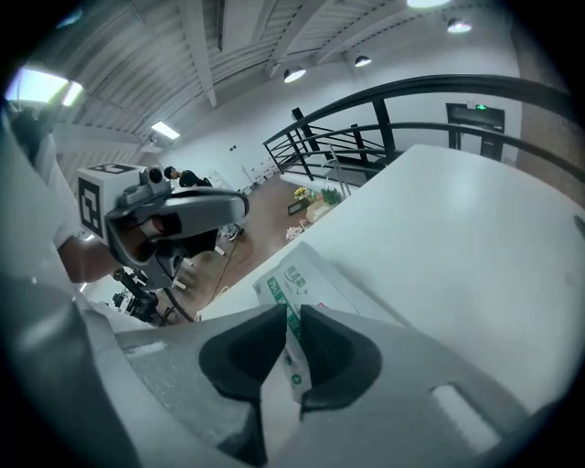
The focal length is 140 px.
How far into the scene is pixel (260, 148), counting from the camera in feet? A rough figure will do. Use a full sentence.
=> The image puts pixel (260, 148) at a depth of 13 feet.
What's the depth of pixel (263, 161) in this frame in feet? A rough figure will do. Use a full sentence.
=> Looking through the camera, pixel (263, 161) is about 13 feet away.
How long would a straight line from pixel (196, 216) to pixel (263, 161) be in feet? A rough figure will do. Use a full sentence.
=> The segment joining pixel (196, 216) and pixel (263, 161) has a length of 15 feet.
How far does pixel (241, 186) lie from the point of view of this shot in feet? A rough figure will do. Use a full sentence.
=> The distance from the camera to pixel (241, 186) is 14 feet.
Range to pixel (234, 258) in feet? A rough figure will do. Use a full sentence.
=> The distance between the lens and pixel (234, 258) is 7 feet.
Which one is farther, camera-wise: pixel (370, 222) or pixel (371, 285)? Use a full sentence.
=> Comparing pixel (370, 222) with pixel (371, 285), the object at greater depth is pixel (370, 222).
